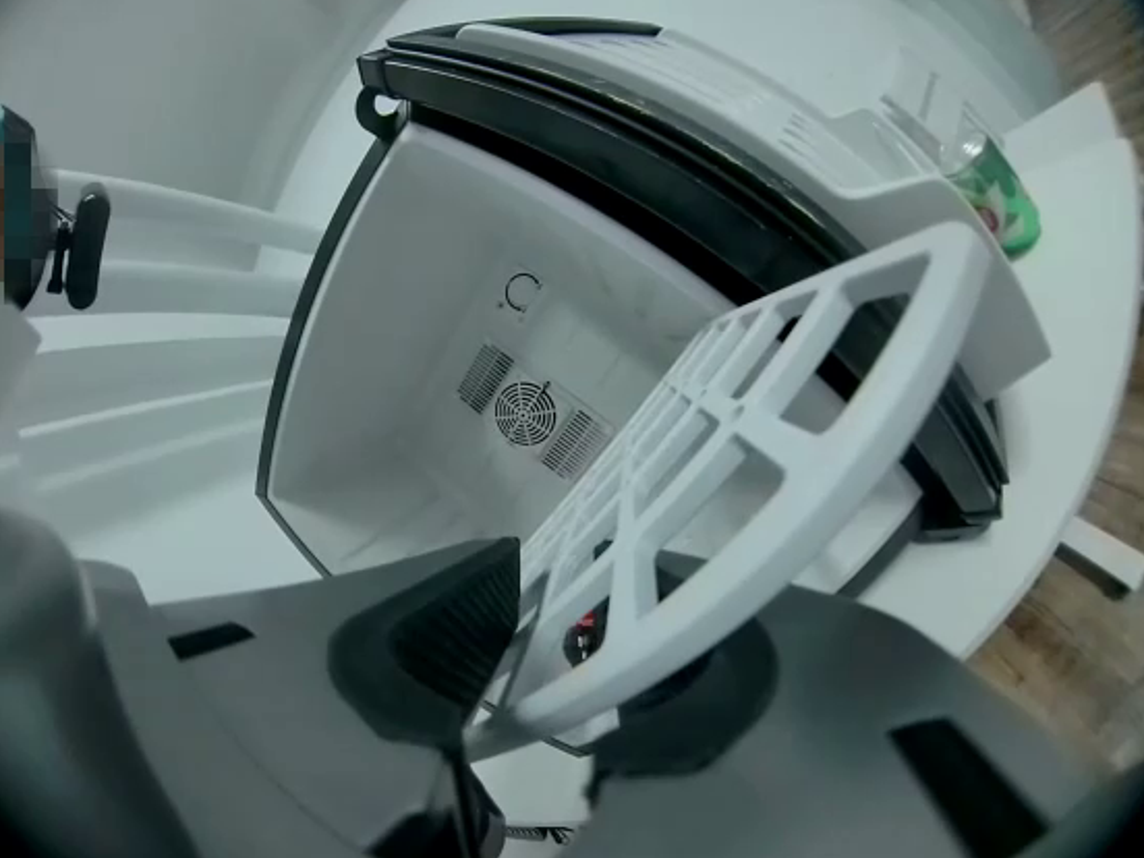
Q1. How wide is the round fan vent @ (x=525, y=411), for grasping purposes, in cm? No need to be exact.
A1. 8

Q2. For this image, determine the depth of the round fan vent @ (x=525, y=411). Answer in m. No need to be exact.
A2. 0.39

